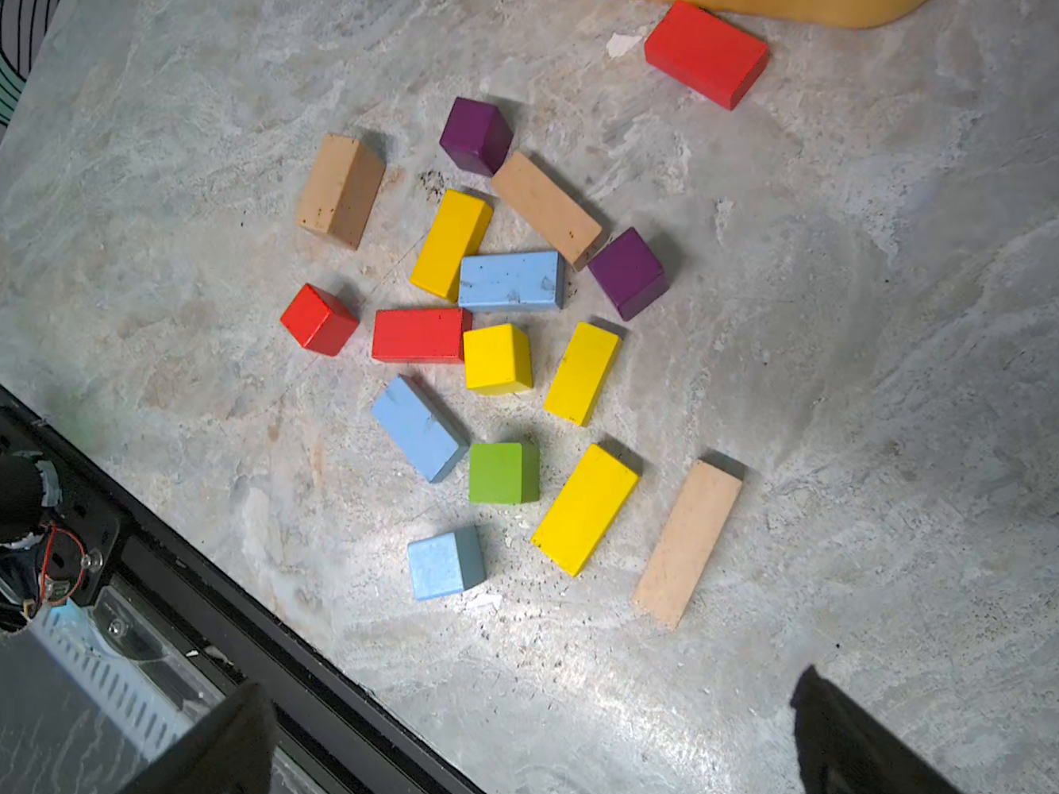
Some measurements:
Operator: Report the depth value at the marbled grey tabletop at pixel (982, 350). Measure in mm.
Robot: Around 250mm.
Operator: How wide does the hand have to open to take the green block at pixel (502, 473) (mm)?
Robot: Around 38mm.
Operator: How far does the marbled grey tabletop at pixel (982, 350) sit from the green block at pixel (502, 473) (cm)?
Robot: Around 23.6cm.
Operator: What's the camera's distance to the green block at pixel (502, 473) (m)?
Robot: Around 0.287m.
